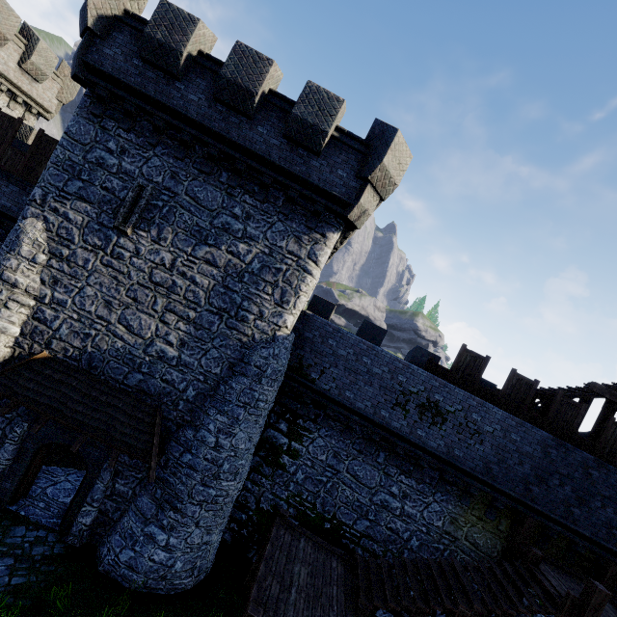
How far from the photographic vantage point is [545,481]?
1112 cm

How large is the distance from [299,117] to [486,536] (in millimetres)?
16352

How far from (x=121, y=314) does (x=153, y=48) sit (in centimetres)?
846

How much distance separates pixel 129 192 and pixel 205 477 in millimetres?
9751

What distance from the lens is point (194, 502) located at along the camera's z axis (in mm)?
9914

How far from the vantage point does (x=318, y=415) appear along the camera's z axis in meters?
12.6

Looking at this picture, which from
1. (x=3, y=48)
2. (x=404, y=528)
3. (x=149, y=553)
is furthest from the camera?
(x=3, y=48)

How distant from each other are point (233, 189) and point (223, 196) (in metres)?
0.43

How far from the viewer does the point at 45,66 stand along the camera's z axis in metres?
17.5

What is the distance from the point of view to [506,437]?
1134 centimetres

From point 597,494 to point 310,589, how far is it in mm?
10476

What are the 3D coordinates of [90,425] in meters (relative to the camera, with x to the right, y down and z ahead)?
(-6.86, 3.68, 9.70)

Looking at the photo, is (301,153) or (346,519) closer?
(301,153)

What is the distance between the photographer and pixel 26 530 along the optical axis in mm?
10023

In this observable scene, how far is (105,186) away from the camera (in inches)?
410

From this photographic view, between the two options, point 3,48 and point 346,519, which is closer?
point 346,519

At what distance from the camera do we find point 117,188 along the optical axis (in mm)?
10430

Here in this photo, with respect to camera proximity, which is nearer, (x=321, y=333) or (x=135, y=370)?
(x=135, y=370)

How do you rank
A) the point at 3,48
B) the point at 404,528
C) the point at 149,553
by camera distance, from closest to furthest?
the point at 149,553 → the point at 404,528 → the point at 3,48

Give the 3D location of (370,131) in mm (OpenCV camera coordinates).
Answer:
(2135, -6075, 10594)

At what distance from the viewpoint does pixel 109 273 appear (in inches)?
412

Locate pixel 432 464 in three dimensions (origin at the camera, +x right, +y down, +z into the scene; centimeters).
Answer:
(482, 606, 1200)

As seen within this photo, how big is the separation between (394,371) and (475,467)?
4.47 meters
